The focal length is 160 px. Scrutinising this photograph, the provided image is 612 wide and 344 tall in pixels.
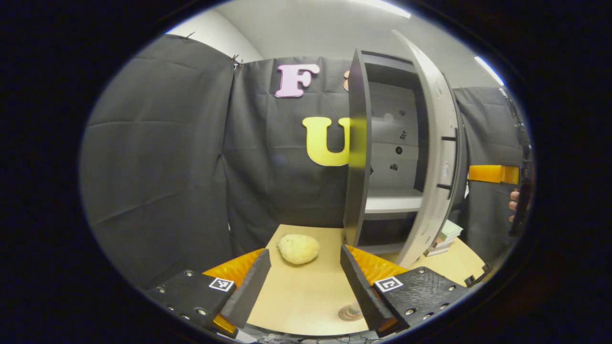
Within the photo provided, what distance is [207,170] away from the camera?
2.258ft

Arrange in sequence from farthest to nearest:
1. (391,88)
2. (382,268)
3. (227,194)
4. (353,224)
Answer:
(227,194) > (391,88) > (353,224) > (382,268)

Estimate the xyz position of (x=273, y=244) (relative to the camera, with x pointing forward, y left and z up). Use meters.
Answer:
(0.723, 0.169, -0.429)

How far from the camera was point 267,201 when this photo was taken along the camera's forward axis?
35.94 inches

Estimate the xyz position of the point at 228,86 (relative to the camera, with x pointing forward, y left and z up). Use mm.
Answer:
(771, 516, 668)

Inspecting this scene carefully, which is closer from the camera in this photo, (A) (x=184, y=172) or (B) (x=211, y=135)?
(A) (x=184, y=172)

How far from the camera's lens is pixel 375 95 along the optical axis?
0.624m

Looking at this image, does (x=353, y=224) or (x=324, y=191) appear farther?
(x=324, y=191)

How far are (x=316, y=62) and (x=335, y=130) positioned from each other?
64.0 cm

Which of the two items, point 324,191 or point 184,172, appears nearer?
point 184,172

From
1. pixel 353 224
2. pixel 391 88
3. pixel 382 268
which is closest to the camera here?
pixel 382 268

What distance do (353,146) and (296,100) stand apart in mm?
509

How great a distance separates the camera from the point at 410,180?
68.0 centimetres

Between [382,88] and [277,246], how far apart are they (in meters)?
1.098

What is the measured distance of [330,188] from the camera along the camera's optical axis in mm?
860

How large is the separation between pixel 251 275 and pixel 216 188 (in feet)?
2.678

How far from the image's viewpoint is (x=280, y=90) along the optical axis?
83.9 centimetres

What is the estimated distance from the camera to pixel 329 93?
32.55 inches

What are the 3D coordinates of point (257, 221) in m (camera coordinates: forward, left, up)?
(0.935, 0.319, -0.362)

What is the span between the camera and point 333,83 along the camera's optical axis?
0.821 m

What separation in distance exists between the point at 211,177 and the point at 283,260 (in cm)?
61.4

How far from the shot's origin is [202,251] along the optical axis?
0.570 meters

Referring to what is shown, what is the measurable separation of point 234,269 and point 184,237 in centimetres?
68.4
